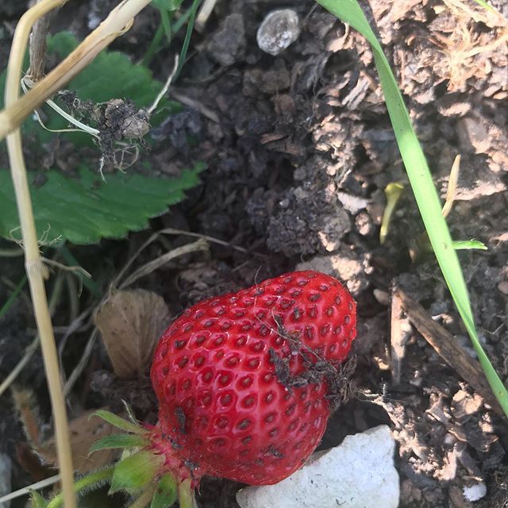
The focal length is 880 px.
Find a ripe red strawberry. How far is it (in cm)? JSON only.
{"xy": [252, 378], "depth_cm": 13.4}
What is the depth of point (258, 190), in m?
0.165
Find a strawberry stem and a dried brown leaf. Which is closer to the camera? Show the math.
Strawberry stem: pixel (86, 484), depth ≈ 13.5 cm
Dried brown leaf: pixel (132, 329), depth ≈ 15.9 cm
Depths: 13.5 < 15.9
Closer: strawberry stem
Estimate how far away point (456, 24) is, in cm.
15.3
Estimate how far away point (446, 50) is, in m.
0.154
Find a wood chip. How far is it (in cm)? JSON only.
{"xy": [448, 350], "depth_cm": 15.2}
